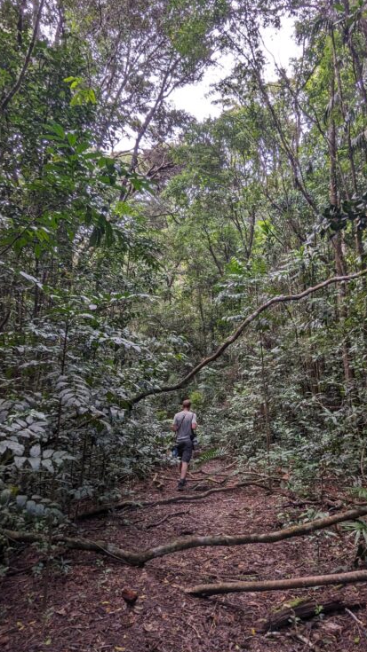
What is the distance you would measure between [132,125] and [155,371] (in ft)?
30.9

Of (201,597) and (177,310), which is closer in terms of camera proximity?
(201,597)

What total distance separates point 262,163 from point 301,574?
38.3 ft

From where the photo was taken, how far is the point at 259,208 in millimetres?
12682

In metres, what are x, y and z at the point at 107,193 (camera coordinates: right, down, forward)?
(-1.21, -2.14, 6.38)

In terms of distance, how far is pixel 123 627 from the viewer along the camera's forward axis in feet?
8.51

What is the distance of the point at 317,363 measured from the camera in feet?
25.0

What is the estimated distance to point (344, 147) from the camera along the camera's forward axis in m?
7.75

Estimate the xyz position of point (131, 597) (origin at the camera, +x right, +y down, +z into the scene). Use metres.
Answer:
(-0.42, 2.22, 2.82)

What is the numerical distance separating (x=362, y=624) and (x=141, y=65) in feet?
44.0

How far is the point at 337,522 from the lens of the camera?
3202mm

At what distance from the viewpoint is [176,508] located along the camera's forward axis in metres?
5.28

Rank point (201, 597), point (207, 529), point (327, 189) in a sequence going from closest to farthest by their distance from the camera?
point (201, 597)
point (207, 529)
point (327, 189)

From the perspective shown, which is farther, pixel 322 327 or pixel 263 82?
pixel 263 82

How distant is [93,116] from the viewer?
5.99 meters

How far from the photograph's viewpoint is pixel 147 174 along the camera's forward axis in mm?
13067

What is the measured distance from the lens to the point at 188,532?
4375mm

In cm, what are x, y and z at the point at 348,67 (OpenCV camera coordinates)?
(349, -536, 799)

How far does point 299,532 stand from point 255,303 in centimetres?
541

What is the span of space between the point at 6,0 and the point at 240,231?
8.80 m

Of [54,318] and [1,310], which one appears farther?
[1,310]

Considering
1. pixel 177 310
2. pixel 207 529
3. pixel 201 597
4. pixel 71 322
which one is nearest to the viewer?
pixel 201 597

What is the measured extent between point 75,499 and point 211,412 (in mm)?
7635
